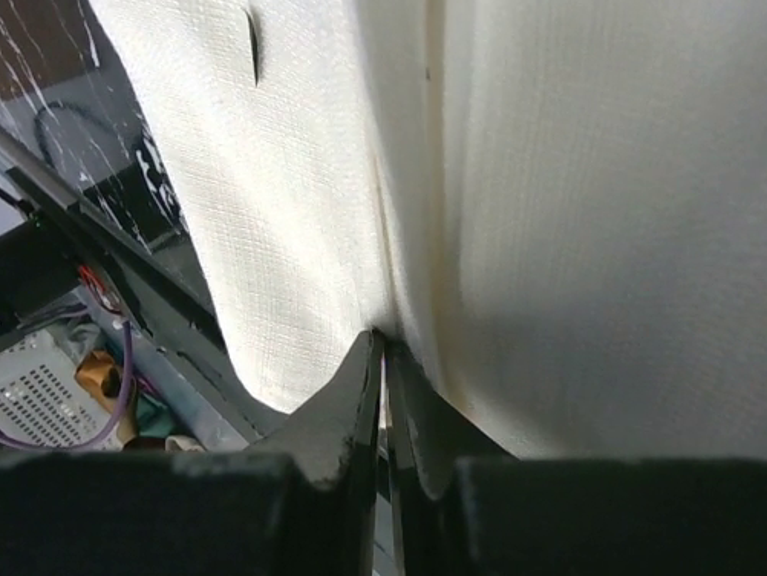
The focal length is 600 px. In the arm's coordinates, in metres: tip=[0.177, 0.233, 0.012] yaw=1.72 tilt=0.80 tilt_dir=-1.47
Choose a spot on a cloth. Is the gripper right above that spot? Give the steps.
Cloth: pixel (547, 140)
Spot straight below the gripper: (396, 338)
Error right in the image: about 0.030 m
Error up in the image: about 0.075 m
Image right, in the arm's axes = (cos(yaw), sin(yaw)) = (cos(1.72), sin(1.72)) = (-0.149, 0.989)
Image up, in the arm's axes = (-sin(yaw), cos(yaw)) = (-0.989, -0.149)
Move = error right * image right + error up * image up = 0.030 * (-0.149, 0.989) + 0.075 * (-0.989, -0.149) = (-0.079, 0.018) m
Goal = tip + move = (0.177, 0.233) + (-0.079, 0.018) = (0.098, 0.251) m
Distance to move = sqrt((-0.079)^2 + 0.018^2) = 0.081 m
Lined up (within 0.02 m)? 0.081 >= 0.02, so no
